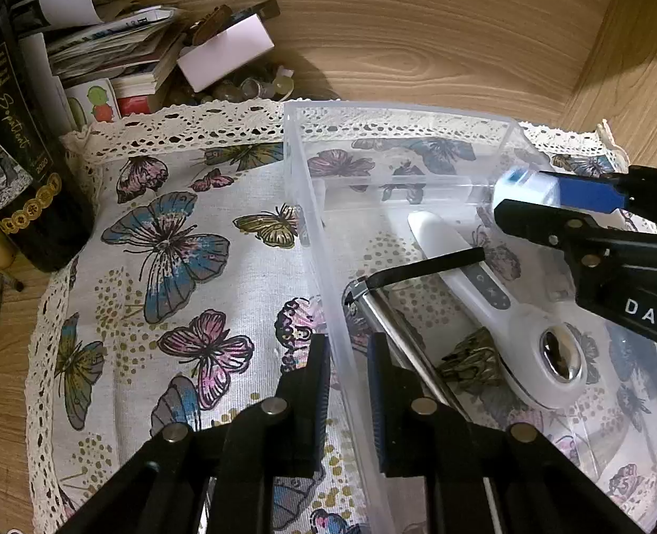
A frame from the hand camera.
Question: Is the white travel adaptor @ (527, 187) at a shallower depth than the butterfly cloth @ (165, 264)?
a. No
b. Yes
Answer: b. Yes

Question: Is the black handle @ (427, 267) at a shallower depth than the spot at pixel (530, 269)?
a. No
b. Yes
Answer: b. Yes

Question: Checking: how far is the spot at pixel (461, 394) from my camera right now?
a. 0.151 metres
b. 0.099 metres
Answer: a. 0.151 metres

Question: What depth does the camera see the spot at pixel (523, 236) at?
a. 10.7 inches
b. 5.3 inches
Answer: b. 5.3 inches

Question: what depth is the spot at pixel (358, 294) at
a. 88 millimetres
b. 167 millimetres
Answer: b. 167 millimetres

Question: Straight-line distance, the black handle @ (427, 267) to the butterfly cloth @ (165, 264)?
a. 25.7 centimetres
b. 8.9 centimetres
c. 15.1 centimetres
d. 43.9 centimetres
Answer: c. 15.1 centimetres

